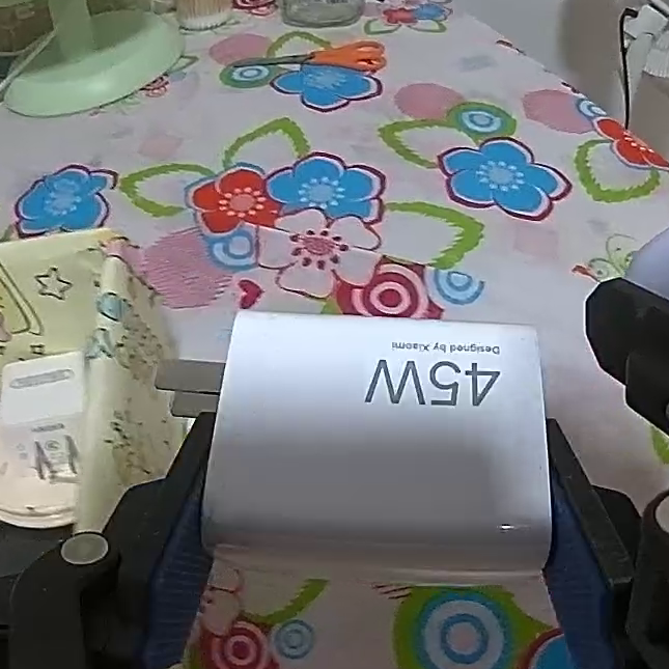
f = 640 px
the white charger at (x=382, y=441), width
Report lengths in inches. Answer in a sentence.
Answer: That'd be about 2.2 inches.
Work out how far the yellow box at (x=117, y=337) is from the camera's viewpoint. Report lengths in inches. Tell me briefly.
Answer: About 7.5 inches from the camera.
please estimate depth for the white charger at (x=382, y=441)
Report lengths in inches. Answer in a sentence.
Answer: The camera is 3.9 inches from the white charger at (x=382, y=441).
